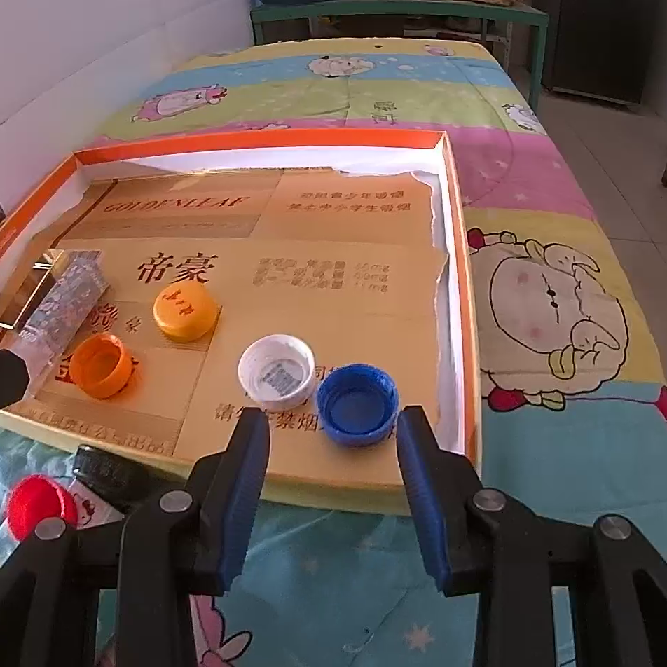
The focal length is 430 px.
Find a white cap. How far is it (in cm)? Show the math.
Position in the image: (276, 366)
Endpoints: (238, 375), (314, 369)
Apparent size = √((314 - 238)² + (375 - 369)²) = 76 px
Real size ≈ 3.1 cm
Depth = focal length × real size / apparent size = 430 × 3.1 / 76 = 17.5 cm
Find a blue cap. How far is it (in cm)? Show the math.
Position in the image: (358, 398)
Endpoints: (317, 404), (398, 404)
Apparent size = 398 - 317 = 81 px
Real size ≈ 3.0 cm
Depth = focal length × real size / apparent size = 430 × 3.0 / 81 = 15.9 cm
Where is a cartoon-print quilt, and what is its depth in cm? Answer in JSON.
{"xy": [334, 628], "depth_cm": 11.1}
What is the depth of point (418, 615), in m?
0.11
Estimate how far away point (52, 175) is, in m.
0.28
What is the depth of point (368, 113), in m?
0.36
